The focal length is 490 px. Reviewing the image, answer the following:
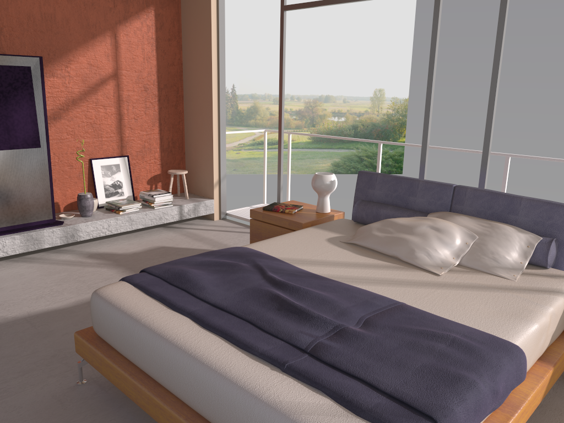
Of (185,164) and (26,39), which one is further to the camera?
(185,164)

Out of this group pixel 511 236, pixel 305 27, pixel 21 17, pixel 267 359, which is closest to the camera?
pixel 267 359

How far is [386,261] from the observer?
10.1ft

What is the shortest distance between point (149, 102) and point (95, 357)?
12.9 ft

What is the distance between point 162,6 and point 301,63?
1717 cm

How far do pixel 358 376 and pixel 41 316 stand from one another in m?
2.61

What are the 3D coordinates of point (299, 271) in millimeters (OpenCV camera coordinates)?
(100, 346, 2827)

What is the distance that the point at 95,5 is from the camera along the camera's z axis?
5121 millimetres

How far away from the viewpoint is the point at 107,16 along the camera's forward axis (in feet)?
17.2

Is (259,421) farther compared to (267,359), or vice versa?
(267,359)

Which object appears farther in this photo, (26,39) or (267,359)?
(26,39)

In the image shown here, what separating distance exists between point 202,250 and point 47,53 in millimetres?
2496

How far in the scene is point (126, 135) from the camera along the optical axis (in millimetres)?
5643

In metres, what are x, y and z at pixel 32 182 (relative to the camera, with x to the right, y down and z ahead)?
(-2.33, -0.27, 4.55)

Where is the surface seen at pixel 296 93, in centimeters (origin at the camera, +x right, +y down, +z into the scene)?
(67, -543, 2244)

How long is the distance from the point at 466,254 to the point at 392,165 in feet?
70.1

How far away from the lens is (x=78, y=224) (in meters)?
4.83

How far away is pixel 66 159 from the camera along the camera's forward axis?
5.20m

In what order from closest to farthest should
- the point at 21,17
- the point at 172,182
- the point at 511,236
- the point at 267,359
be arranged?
the point at 267,359, the point at 511,236, the point at 21,17, the point at 172,182

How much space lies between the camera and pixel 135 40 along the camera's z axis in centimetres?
552

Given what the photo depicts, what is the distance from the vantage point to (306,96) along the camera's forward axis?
22.5m

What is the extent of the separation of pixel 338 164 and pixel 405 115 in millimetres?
3952

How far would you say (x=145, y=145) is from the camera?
5845 millimetres
